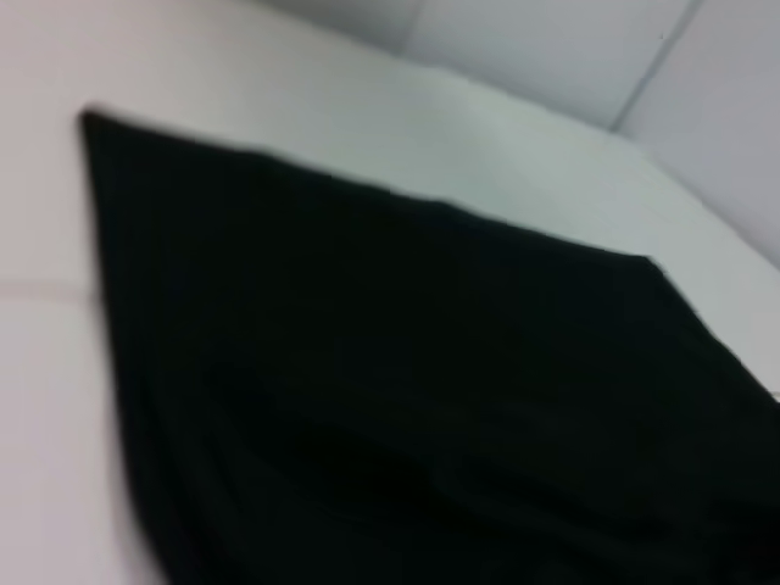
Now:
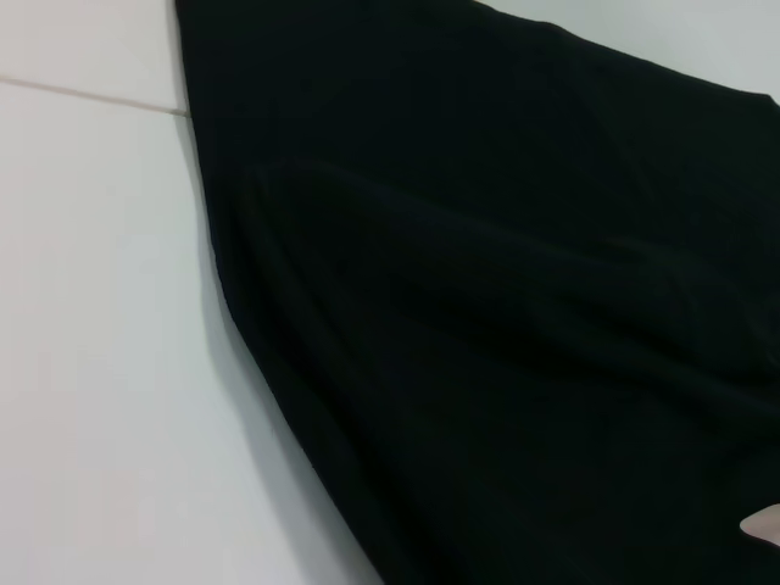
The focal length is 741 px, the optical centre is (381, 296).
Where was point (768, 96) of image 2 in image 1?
[644, 258]
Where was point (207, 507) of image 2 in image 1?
out of view
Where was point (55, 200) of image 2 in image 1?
out of view
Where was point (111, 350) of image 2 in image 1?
out of view
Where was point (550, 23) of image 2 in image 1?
[440, 207]
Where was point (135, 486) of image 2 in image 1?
out of view
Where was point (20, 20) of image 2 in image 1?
out of view
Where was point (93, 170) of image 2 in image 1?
out of view
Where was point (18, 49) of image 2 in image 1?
out of view
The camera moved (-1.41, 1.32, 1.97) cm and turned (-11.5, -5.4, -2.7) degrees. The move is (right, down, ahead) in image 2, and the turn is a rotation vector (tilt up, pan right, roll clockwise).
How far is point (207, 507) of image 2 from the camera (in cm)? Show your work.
Match in image 1: out of view, so can't triangulate
Depth ≈ 20.3 cm
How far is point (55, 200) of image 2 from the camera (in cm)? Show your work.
Match in image 1: out of view, so can't triangulate
Depth ≈ 24.9 cm
